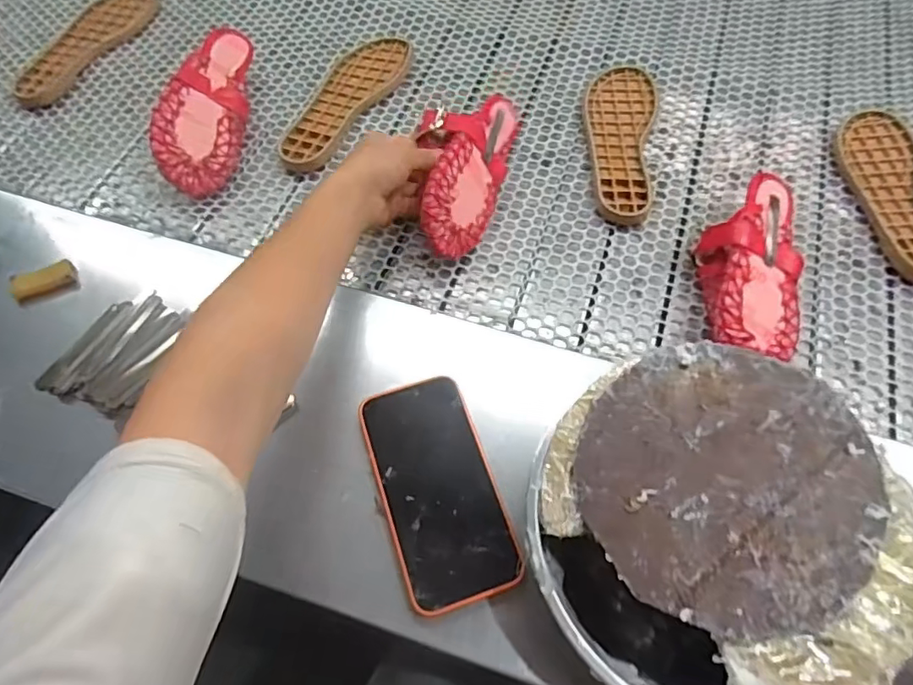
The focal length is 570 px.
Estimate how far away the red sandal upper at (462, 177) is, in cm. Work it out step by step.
Edges: (459, 113), (459, 258)
Real size parallel to the image plane: about 14.3 cm
Size in pixels = 258 - 113 = 145 px
Depth = focal length * real size / size in pixels = 570 * 14.3 / 145 = 56.2 cm
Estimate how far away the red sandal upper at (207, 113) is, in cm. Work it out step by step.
Edges: (222, 27), (189, 197)
Real size parallel to the image plane: about 18.6 cm
Size in pixels = sqrt((222 - 189)^2 + (197 - 27)^2) = 173 px
Depth = focal length * real size / size in pixels = 570 * 18.6 / 173 = 61.3 cm
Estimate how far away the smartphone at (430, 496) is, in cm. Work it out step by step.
Edges: (401, 387), (473, 602)
Real size parallel to the image plane: about 16.6 cm
Size in pixels = sqrt((473 - 401)^2 + (602 - 387)^2) = 227 px
Depth = focal length * real size / size in pixels = 570 * 16.6 / 227 = 41.7 cm
